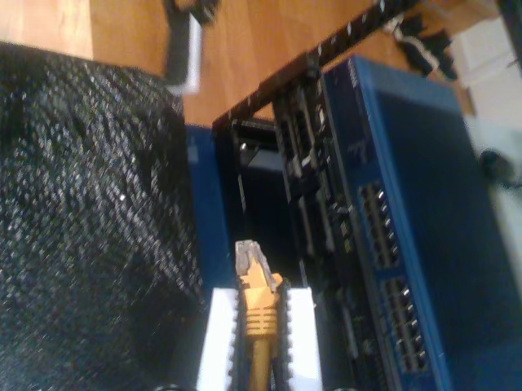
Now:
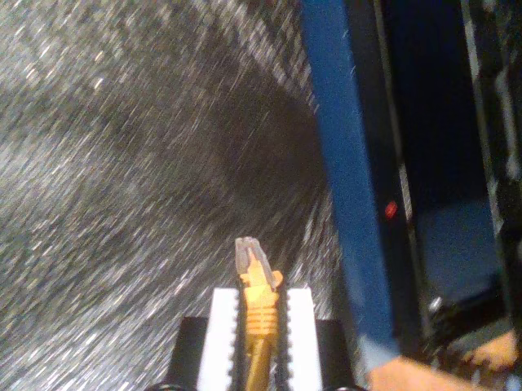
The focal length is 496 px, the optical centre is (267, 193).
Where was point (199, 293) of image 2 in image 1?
out of view
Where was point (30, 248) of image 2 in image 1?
out of view
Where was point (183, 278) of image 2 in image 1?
out of view
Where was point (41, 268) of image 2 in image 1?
out of view
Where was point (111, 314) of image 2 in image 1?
out of view
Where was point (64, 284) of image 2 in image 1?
out of view
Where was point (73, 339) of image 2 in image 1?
out of view
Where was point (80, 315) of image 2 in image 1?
out of view
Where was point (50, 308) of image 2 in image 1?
out of view
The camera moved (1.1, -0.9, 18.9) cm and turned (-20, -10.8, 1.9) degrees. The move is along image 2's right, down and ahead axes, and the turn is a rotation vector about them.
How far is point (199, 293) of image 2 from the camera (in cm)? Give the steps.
Same point in image 1: out of view, so can't triangulate
Depth ≈ 35.9 cm
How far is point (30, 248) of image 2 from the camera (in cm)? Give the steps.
Same point in image 1: out of view, so can't triangulate
Depth ≈ 30.8 cm
